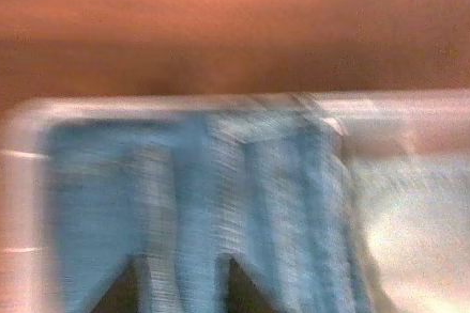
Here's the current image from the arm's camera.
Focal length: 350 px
The distance separating the jeans located at <163, 180> from the fingertips is 12 cm.
